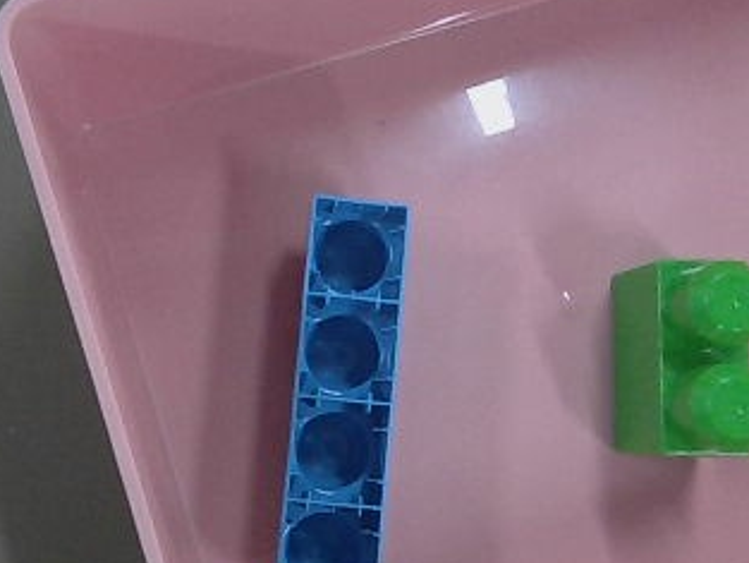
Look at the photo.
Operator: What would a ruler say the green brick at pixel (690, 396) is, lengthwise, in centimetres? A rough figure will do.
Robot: approx. 6 centimetres
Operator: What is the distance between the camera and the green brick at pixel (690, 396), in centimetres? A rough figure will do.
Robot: approx. 35 centimetres
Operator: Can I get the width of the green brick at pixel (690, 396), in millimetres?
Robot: approx. 44 millimetres
